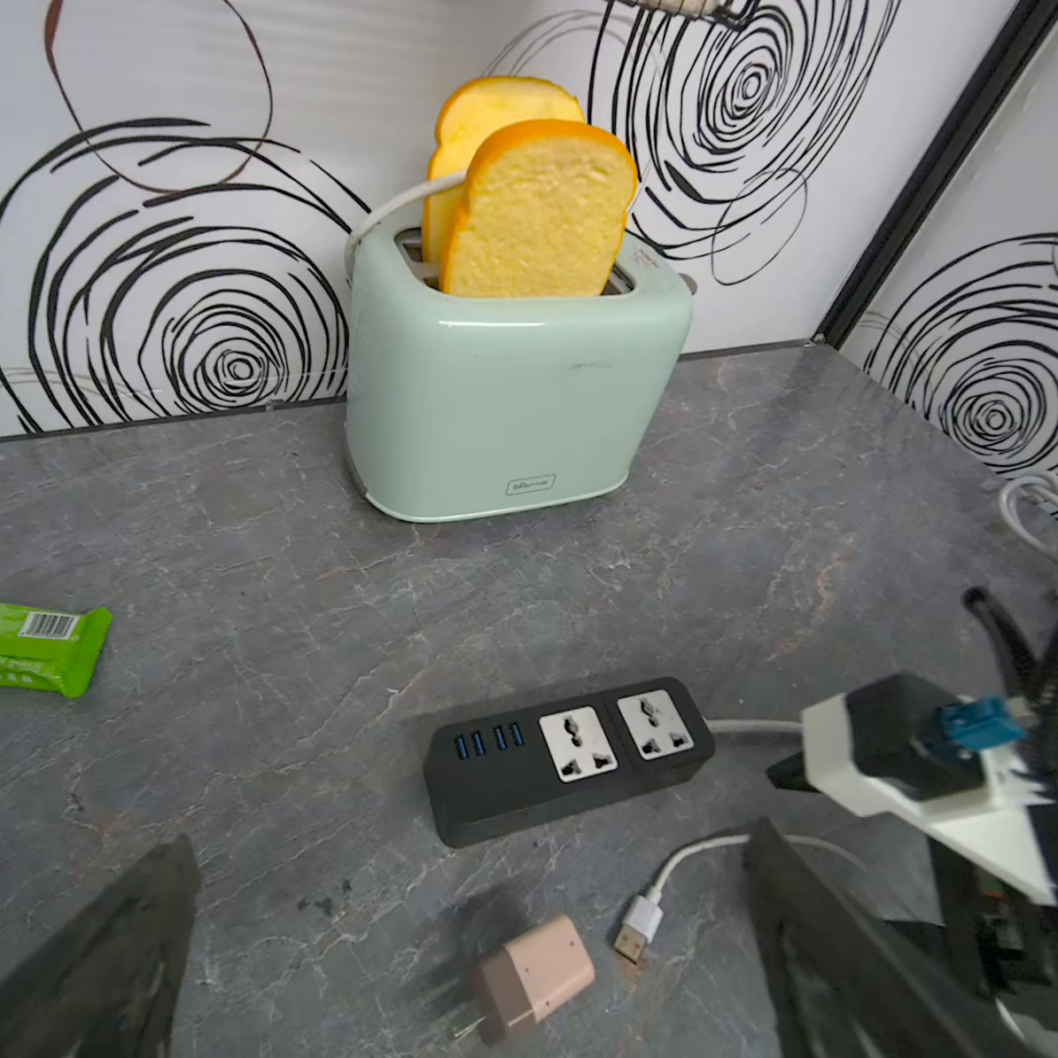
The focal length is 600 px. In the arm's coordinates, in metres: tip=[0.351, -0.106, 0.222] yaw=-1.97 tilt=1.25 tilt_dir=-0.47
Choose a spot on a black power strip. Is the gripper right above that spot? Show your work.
Black power strip: pixel (538, 764)
Going straight down, the gripper lands at: (367, 1045)
Gap right in the image ~ 0.073 m
Gap up in the image ~ 0.105 m
Image right, in the arm's axes = (cos(yaw), sin(yaw)) = (cos(-1.97), sin(-1.97)) = (-0.389, -0.921)
Image up, in the arm's axes = (-sin(yaw), cos(yaw)) = (0.921, -0.389)
Move = gap right * image right + gap up * image up = 0.073 * (-0.389, -0.921) + 0.105 * (0.921, -0.389) = (0.068, -0.108) m
New position = tip + move = (0.351, -0.106) + (0.068, -0.108) = (0.419, -0.214) m
Length of the move = sqrt(0.068**2 + (-0.108)**2) = 0.128 m
Lined up (within 0.02 m)? 0.128 >= 0.02, so no
